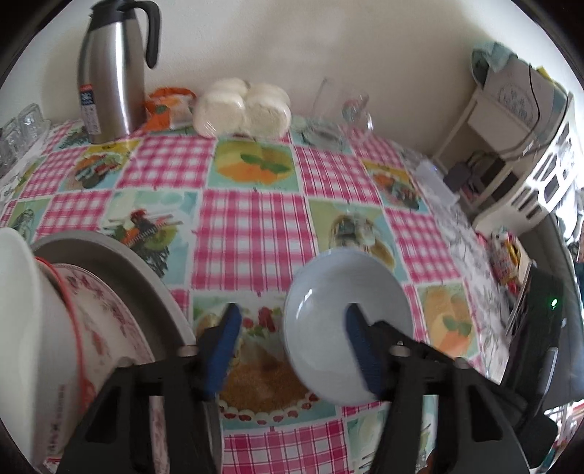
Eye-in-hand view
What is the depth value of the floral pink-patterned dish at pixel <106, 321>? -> Roughly 11.2 centimetres from the viewpoint.
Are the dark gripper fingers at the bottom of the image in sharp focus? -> No, the dark gripper fingers appear blurred.
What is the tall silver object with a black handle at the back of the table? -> It is a metal vacuum flask or jug.
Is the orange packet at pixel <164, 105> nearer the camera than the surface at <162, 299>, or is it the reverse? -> The surface at <162, 299>, I think.
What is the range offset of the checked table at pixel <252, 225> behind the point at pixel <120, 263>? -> Around 11.6 centimetres, I think.
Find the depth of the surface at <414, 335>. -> 21.1 centimetres, roughly.
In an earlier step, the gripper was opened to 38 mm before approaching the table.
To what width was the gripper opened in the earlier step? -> 38 mm
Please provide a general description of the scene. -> A table covered with a patchwork-style cloth of pink checks and printed squares holds several household items. A smooth white rounded object lies near the dark gripper, with a grey round vessel to the left and a metal flask towards the back. A pale wall is visible behind the table.
